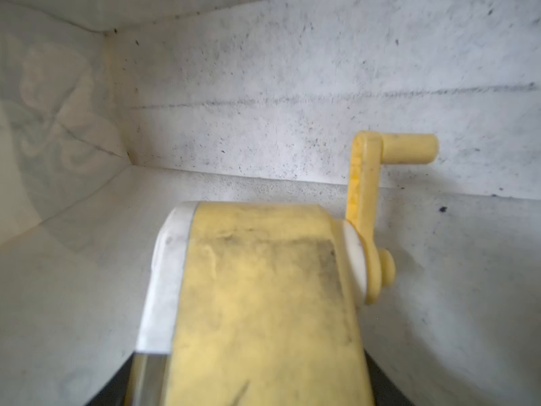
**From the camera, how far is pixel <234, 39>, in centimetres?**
14 centimetres.

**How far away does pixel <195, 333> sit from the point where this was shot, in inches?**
2 inches.

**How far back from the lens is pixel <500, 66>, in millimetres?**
117 millimetres.

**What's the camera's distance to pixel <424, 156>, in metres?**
0.10 metres.

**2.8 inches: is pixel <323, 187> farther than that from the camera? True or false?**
True.

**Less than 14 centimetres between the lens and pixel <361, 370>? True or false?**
True.

